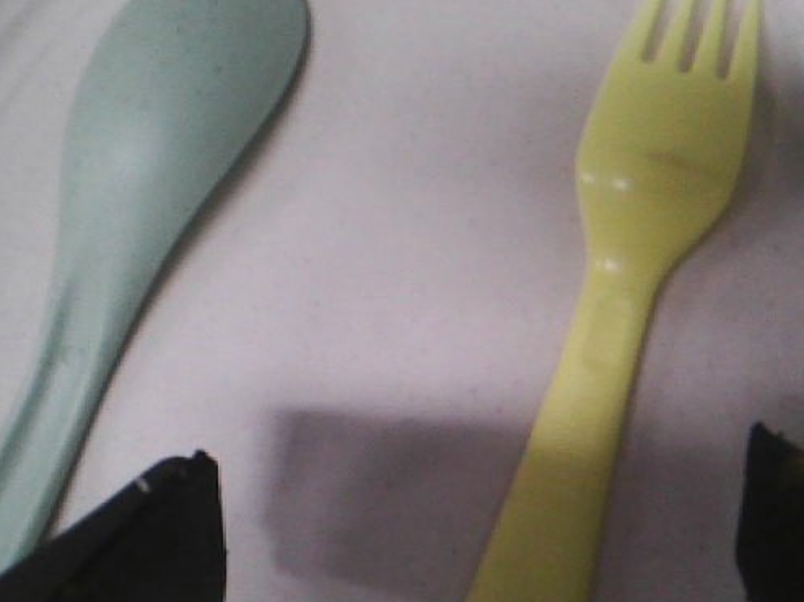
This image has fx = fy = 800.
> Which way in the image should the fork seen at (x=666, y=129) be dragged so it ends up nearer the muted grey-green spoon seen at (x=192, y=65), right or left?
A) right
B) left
B)
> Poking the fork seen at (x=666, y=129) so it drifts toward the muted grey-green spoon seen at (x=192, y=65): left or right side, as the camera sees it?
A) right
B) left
A)
